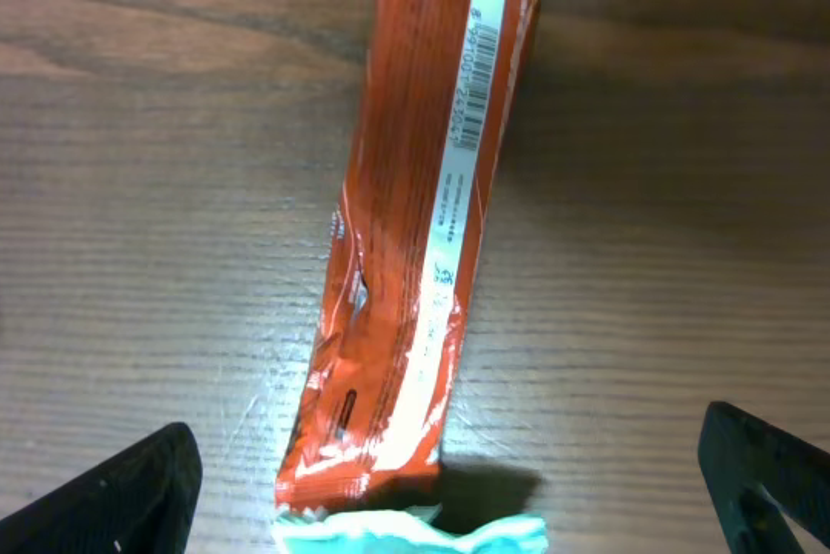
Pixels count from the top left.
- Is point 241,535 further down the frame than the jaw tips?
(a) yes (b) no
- (a) yes
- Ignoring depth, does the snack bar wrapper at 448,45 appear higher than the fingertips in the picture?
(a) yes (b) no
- (a) yes
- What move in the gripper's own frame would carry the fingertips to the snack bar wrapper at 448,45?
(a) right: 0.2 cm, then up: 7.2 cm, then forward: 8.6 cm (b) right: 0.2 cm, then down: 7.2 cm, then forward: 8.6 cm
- (a) right: 0.2 cm, then up: 7.2 cm, then forward: 8.6 cm
